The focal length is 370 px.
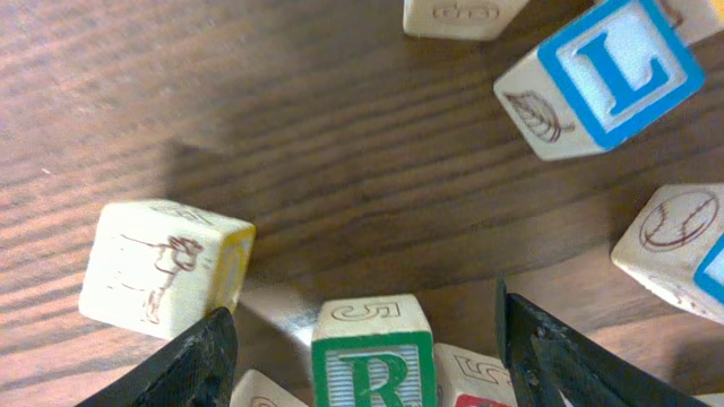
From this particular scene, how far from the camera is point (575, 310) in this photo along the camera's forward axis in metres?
0.119

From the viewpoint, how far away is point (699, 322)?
0.387ft

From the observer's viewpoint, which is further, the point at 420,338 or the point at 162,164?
the point at 162,164

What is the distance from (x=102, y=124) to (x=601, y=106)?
146 millimetres

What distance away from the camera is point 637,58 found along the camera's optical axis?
87mm

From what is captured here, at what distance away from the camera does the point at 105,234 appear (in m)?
0.087

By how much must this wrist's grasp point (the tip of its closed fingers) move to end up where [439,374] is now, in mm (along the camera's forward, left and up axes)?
(9, -23, -14)

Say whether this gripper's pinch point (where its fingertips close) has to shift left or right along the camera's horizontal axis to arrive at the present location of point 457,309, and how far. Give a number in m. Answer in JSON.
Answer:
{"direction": "right", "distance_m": 0.032}

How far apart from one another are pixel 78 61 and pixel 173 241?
0.079 meters

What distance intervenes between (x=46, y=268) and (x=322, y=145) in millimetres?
100

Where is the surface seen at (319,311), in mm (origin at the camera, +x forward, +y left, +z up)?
(120, 13, -36)

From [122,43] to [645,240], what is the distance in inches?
6.83

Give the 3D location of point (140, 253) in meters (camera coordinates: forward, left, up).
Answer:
(0.087, 0.052, -0.012)

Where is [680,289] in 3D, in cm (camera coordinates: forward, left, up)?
(9.7, -8.6, -2.4)

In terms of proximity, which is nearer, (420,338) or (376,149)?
(420,338)

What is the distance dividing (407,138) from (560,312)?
75 mm

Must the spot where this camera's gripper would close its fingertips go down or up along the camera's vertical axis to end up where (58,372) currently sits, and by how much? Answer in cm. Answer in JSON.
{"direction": "down", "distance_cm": 2.2}

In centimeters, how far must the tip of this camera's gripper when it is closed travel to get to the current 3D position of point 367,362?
0.8

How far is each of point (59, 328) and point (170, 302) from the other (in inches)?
2.59

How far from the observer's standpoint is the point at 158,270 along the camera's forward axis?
87 mm

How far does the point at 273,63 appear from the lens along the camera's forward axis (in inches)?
4.65

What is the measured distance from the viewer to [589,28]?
0.284 ft

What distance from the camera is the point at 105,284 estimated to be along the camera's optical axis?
87mm

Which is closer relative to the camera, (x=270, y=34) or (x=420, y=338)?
(x=420, y=338)

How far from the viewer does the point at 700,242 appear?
0.298 ft
